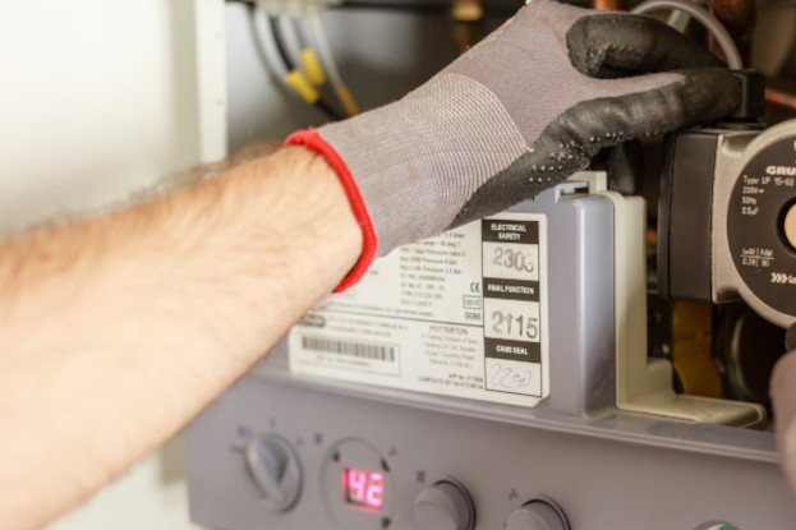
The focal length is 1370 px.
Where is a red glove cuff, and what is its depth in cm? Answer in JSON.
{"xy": [353, 198], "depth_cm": 57.0}
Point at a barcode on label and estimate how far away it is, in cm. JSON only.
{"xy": [350, 349], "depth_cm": 68.8}
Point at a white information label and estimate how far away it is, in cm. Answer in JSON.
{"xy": [441, 316], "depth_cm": 65.5}
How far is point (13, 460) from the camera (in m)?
0.493
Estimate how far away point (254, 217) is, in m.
0.558
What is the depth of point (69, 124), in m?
0.700
